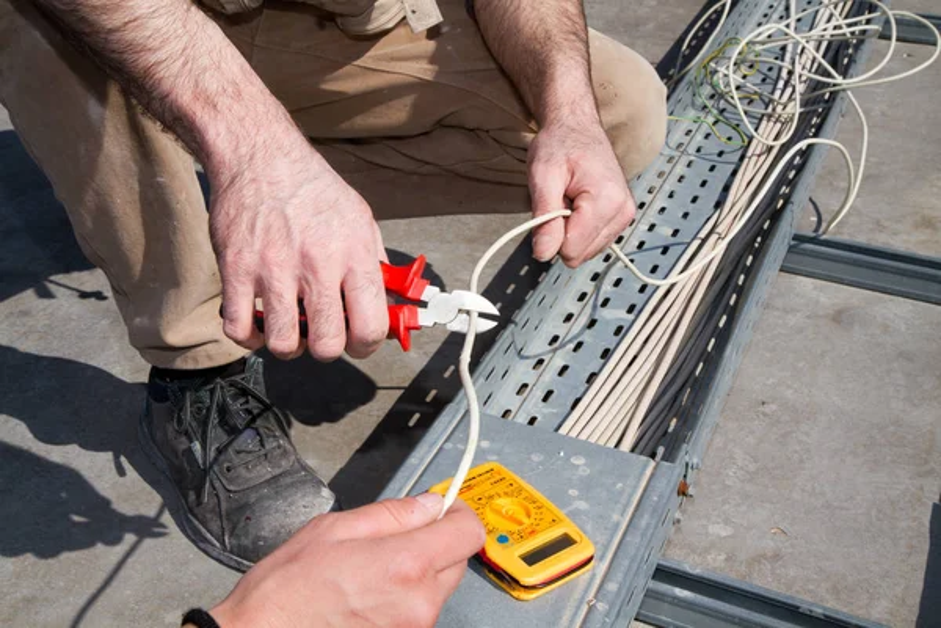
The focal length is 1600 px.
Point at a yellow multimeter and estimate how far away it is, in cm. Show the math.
Location: (523, 533)
Edges: (468, 473), (566, 581)
Span in pixels = sqrt((566 - 468)**2 + (581 - 473)**2) = 146 px
True span ~ 10.5 cm
Depth = focal length * true span / span in pixels = 1600 * 10.5 / 146 = 115.1 cm
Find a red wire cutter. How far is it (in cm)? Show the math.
Location: (411, 311)
Edges: (254, 311), (493, 305)
Span in pixels = sqrt((493 - 254)**2 + (311 - 305)**2) = 239 px
True span ~ 17.0 cm
Depth = focal length * true span / span in pixels = 1600 * 17.0 / 239 = 113.8 cm
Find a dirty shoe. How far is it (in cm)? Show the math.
Location: (231, 463)
Edges: (178, 372), (279, 544)
Span in pixels = sqrt((279 - 178)**2 + (544 - 372)**2) = 199 px
True span ~ 17.9 cm
Depth = focal length * true span / span in pixels = 1600 * 17.9 / 199 = 143.9 cm
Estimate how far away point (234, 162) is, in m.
1.134
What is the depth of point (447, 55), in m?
1.523
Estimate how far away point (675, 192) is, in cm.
168.7
